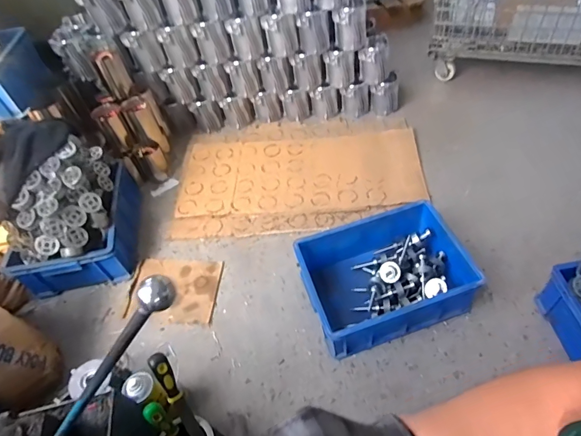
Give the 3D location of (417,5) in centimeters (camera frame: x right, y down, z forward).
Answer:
(64.2, -106.2, 195.7)

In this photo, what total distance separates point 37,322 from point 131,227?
36.4cm

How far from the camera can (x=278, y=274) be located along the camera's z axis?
1110mm

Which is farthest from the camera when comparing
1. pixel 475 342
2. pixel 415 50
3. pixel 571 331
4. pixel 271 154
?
pixel 415 50

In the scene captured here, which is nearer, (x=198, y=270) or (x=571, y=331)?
(x=571, y=331)

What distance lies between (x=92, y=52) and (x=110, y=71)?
3.35 inches

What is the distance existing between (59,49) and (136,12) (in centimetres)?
28.9

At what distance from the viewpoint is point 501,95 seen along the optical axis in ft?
5.71

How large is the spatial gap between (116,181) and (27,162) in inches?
10.59

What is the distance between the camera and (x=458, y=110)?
1.84 m

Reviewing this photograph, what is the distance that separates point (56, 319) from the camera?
112.5cm

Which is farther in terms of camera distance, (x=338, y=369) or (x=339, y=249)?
(x=339, y=249)

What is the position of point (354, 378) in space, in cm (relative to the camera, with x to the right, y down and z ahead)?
(15.6, 38.6, 88.4)

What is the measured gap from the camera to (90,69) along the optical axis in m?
1.39

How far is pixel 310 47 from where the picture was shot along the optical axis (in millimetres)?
1380

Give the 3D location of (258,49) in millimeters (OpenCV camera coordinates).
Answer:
(-105, -583, 1392)

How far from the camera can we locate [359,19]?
1306 mm

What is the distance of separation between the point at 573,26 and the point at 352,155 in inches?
35.95

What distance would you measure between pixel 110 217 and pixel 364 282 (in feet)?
2.42

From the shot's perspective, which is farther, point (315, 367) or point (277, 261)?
point (277, 261)

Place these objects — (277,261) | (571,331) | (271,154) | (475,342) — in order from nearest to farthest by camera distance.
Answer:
(571,331) < (475,342) < (277,261) < (271,154)

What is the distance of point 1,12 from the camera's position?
6.890ft

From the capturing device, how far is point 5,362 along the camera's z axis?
0.88 m
